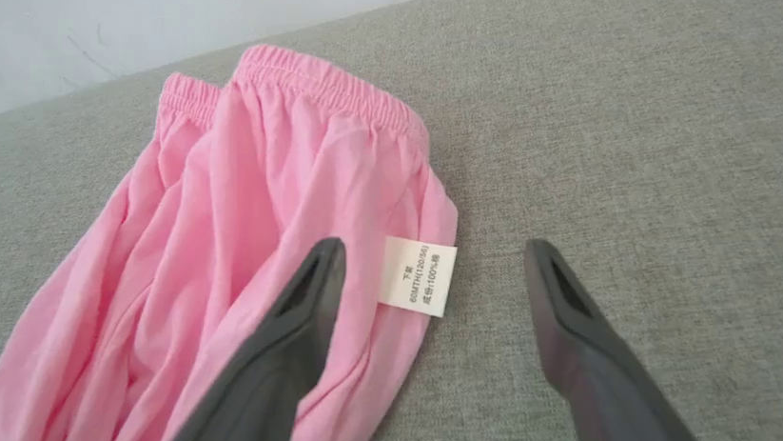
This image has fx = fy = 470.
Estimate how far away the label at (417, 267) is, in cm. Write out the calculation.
Physical span: about 2.3 cm
Endpoints: (411, 310), (422, 242)
Span in the image = sqrt((422 - 411)^2 + (310 - 242)^2) = 69 px
Distance from the camera = focal length * physical span / span in the image = 470 * 2.3 / 69 = 15.7 cm
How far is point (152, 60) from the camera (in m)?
0.555
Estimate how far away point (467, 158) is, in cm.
21.4
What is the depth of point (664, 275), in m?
0.159
